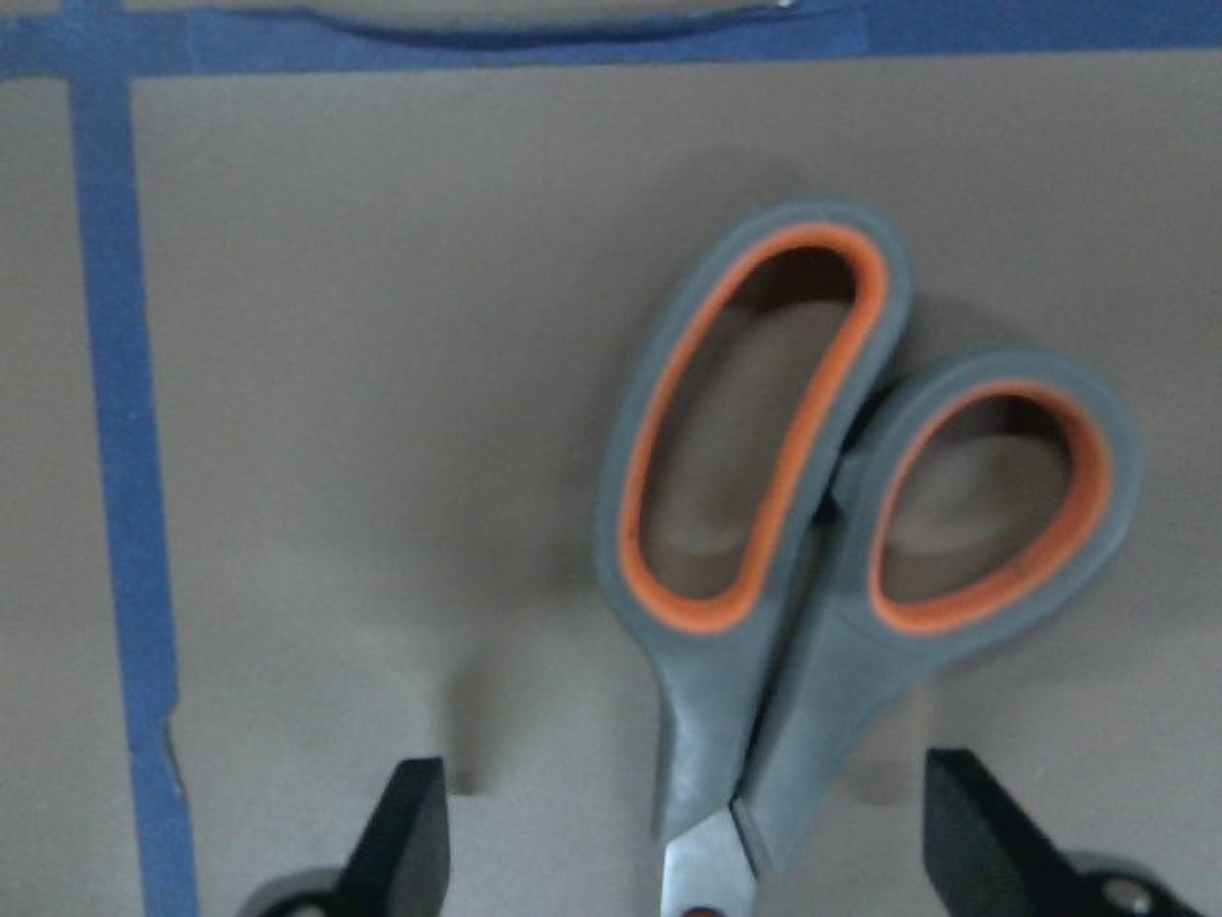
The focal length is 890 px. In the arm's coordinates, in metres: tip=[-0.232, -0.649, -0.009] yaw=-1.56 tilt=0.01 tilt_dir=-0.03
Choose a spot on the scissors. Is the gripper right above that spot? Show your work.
Scissors: pixel (766, 715)
Spot straight below the gripper: (680, 781)
Offset right in the image ≈ 0.013 m
Offset up in the image ≈ 0.017 m
Image right, in the arm's axes = (cos(yaw), sin(yaw)) = (cos(-1.56), sin(-1.56)) = (0.011, -1.000)
Image up, in the arm's axes = (-sin(yaw), cos(yaw)) = (1.000, 0.011)
Move = offset right × image right + offset up × image up = 0.013 × (0.011, -1.000) + 0.017 × (1.000, 0.011) = (0.017, -0.013) m
Goal = tip + move = (-0.232, -0.649) + (0.017, -0.013) = (-0.215, -0.662) m
Length of the move = √(0.017² + (-0.013)²) = 0.021 m
Lined up (within 0.02 m)? 0.021 ≥ 0.02, so no
